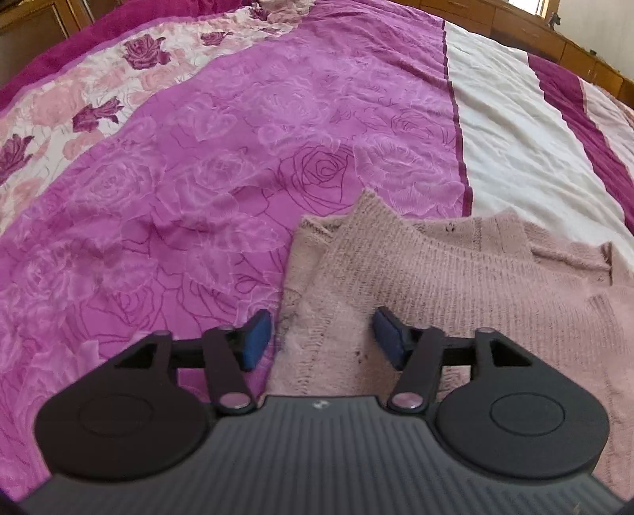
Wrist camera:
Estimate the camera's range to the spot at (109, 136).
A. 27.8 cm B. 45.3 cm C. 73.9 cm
A
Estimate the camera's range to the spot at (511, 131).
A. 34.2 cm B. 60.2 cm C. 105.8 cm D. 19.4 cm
A
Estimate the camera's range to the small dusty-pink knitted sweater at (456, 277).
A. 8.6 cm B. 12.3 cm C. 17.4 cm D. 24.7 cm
C
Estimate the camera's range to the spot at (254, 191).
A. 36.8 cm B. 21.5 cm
B
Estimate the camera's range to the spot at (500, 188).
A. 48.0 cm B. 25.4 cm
B
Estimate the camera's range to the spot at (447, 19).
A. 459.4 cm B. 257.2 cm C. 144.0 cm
C
